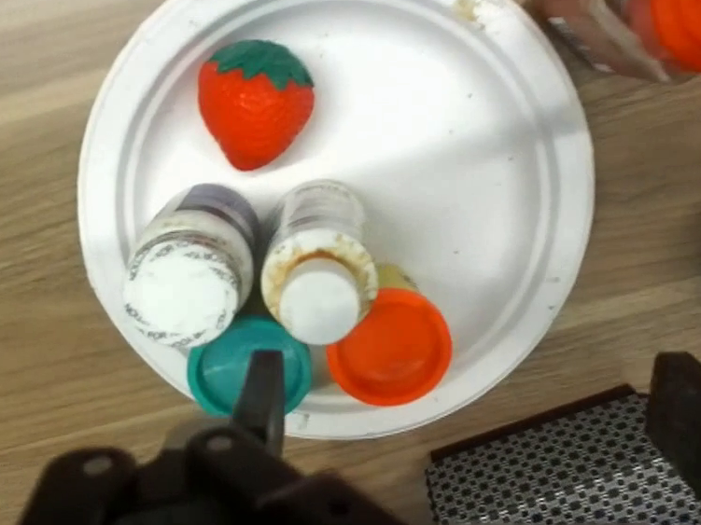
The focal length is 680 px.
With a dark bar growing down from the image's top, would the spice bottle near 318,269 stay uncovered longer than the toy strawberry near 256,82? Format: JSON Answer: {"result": "yes"}
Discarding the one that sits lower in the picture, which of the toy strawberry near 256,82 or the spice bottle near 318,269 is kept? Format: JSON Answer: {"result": "the toy strawberry"}
